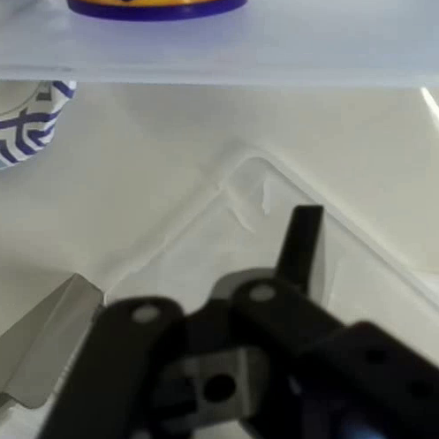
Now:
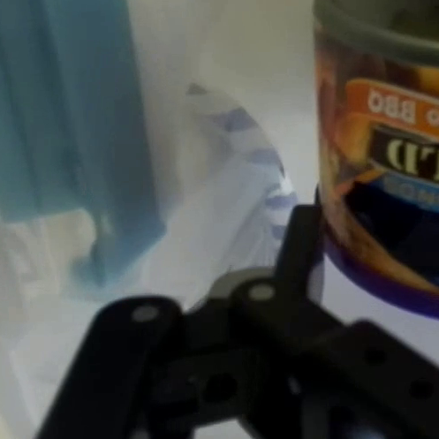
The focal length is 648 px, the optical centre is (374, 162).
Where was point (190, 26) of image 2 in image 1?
out of view
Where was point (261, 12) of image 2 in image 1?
out of view
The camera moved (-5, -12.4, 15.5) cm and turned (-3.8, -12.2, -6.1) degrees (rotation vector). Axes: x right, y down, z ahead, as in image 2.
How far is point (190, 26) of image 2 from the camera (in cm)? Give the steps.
Match in image 1: out of view, so can't triangulate
Estimated depth ≈ 21.0 cm
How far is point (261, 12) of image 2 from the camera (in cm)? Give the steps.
Match in image 1: out of view, so can't triangulate
Estimated depth ≈ 20.9 cm
